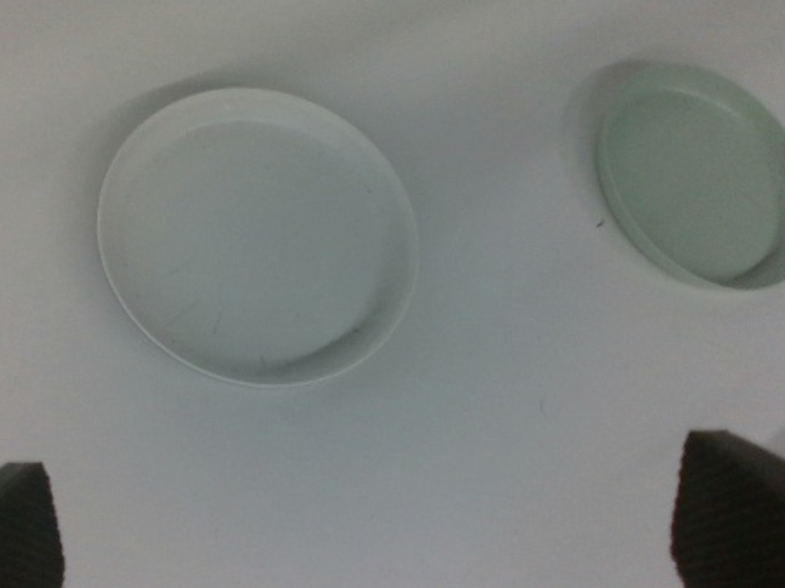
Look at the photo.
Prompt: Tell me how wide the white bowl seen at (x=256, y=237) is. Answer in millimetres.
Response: 189

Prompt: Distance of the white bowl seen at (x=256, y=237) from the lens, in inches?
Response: 18.7

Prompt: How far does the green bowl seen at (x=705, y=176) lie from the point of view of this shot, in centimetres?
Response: 59.8

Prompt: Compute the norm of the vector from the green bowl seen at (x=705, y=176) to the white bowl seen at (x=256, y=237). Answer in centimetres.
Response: 35.4

